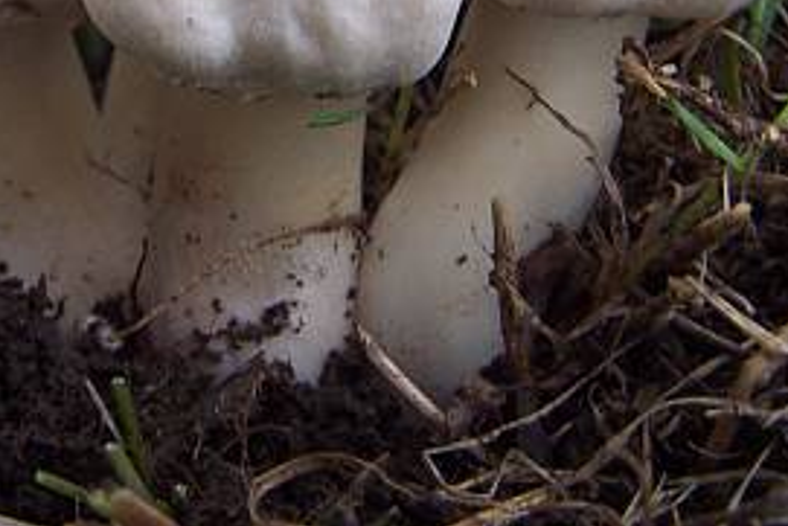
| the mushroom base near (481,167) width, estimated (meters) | 0.02 |
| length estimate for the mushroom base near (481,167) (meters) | 0.05 |
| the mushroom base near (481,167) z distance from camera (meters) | 0.31 |
